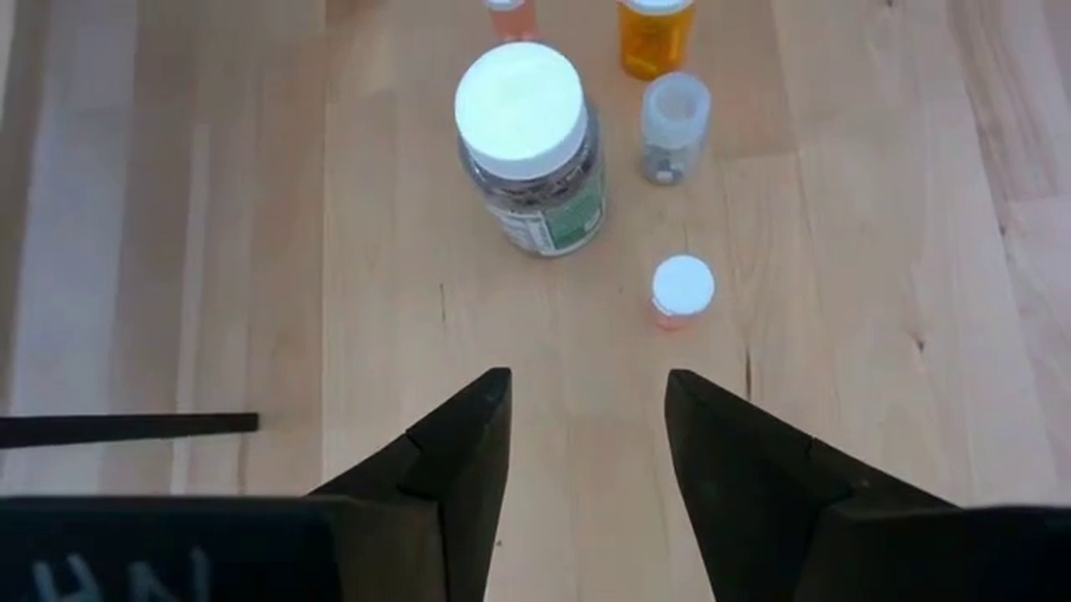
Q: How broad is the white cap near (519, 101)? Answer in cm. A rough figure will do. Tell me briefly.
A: About 5 centimeters.
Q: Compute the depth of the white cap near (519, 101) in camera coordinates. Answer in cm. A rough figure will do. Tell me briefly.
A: About 20 centimeters.
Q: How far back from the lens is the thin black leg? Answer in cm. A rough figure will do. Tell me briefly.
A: I'd say 19 centimeters.
